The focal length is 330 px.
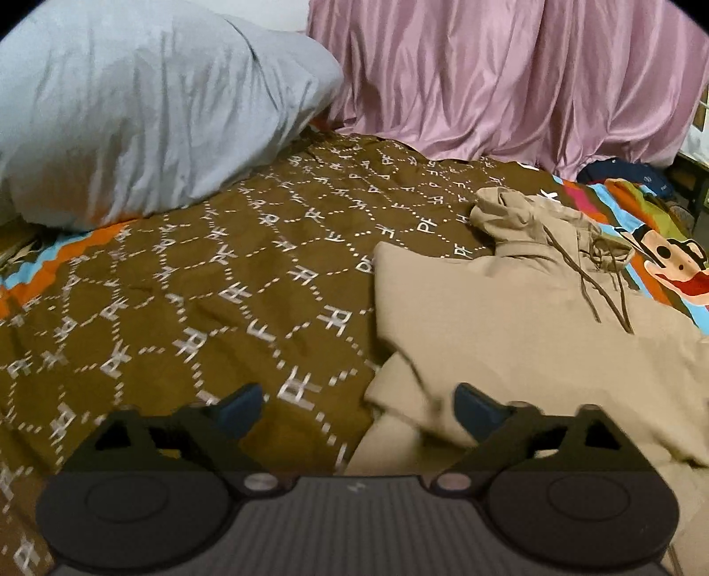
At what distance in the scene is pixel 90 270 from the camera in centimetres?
31.5

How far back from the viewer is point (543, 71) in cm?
80.6

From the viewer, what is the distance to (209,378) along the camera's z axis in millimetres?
229

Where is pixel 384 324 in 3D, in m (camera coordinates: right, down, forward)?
(0.021, 0.012, 0.259)

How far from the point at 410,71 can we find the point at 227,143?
0.73m

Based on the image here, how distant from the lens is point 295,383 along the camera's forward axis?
235 mm

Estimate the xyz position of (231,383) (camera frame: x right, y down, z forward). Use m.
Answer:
(-0.095, 0.056, 0.229)

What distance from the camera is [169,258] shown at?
357 mm

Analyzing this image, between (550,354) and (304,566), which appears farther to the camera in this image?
(550,354)

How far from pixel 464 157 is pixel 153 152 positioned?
73.7 centimetres

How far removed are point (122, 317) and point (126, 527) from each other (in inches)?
11.82

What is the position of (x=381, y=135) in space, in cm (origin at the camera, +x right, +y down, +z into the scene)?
(6.7, -50.4, 86.6)

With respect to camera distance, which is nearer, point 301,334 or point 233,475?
point 233,475

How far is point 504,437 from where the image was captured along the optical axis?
78mm

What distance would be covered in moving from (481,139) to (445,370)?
2.833 feet

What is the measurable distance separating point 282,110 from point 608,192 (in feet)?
3.27

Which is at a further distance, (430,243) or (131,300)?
(430,243)

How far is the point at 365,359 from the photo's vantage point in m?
0.26

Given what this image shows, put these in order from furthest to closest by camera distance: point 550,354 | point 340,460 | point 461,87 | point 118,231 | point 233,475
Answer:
point 461,87
point 118,231
point 550,354
point 340,460
point 233,475

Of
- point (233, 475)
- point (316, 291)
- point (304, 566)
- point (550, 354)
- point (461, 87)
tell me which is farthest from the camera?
point (461, 87)

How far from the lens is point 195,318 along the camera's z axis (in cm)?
27.6

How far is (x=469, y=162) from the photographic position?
781mm
